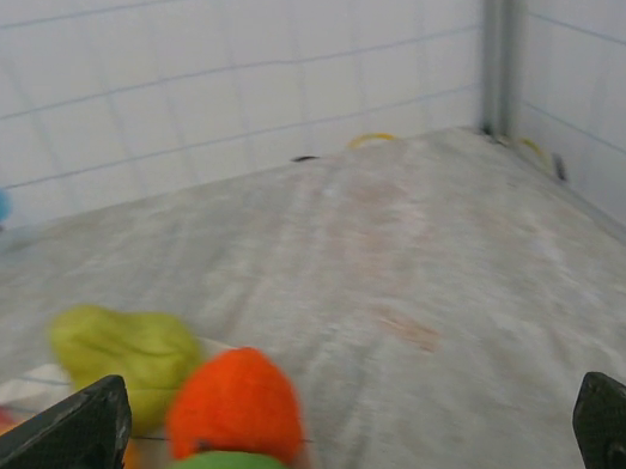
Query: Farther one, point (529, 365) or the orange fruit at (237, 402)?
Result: Point (529, 365).
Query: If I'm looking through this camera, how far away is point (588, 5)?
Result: ~15.5in.
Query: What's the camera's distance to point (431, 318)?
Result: ~12.2in.
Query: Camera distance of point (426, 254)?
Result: ~14.5in.
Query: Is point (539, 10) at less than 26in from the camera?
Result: Yep.
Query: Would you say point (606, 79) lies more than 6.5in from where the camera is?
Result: Yep.
